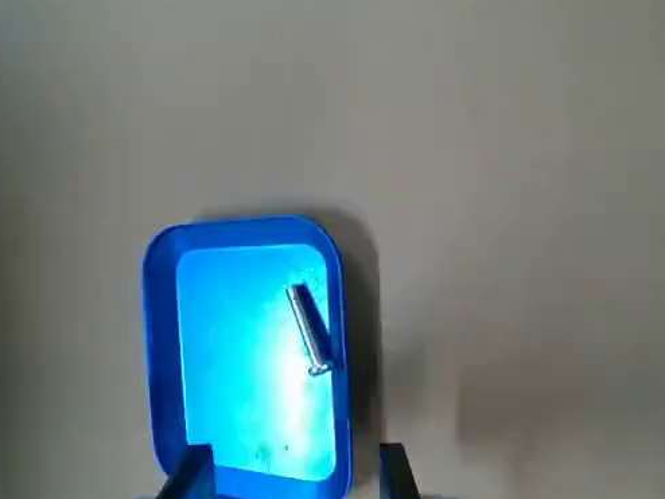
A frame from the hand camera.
What's the camera's distance to the long screw at (x=307, y=330)? Give it in centimeters. -> 17.8
the camera and the surface at (x=455, y=51) less than 40 cm apart? -> Yes.
Could you tell me how far apart the surface at (x=455, y=51) and the long screw at (x=307, y=330) really are? Give it in centimeters. -> 10.3
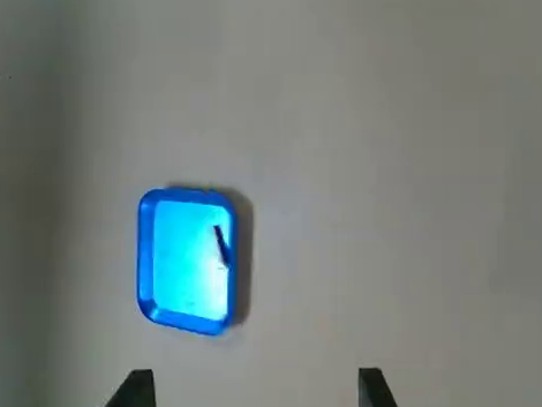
What's the camera's distance to the long dark screw at (x=221, y=247)? Give it in centimeters. -> 33.1
the camera and the surface at (x=352, y=293) less than 20 cm apart? -> No.
Could you tell me how far apart the long dark screw at (x=221, y=247) and the surface at (x=415, y=181) really are? Give it in centimeters. -> 14.5
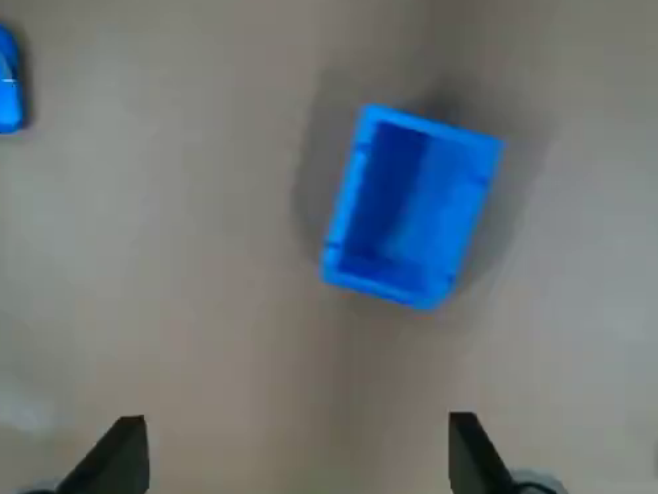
What's the camera's distance to the surface at (x=486, y=89)? Give it in centimeters. -> 46.1
the camera and the blue storage box at (x=408, y=206) less than 29 cm apart? -> No.
Could you tell me how far apart the surface at (x=349, y=101) and the blue storage box at (x=408, y=206) really are? Give it in centimeters. -> 11.7
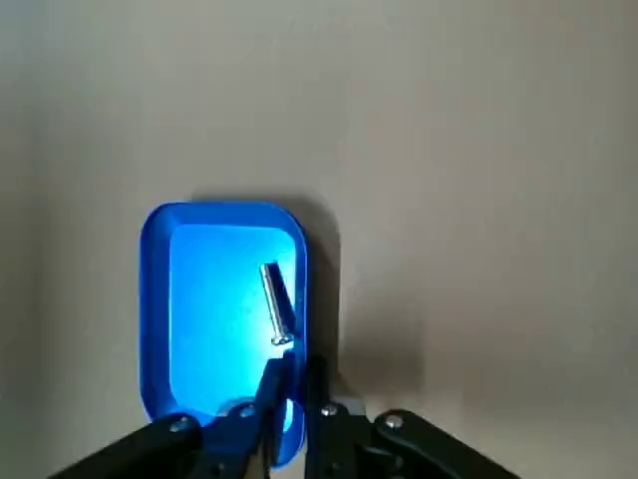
What's the camera's distance to the long silver screw at (x=276, y=305)? Give it in centimeters. -> 15.6
the camera and the small blue tray at (x=221, y=299) less than 10 cm apart? -> No.
Could you tell me how far apart the small blue tray at (x=221, y=299) and the long silver screw at (x=276, y=305) really are? Give it in centimeters. -> 2.8
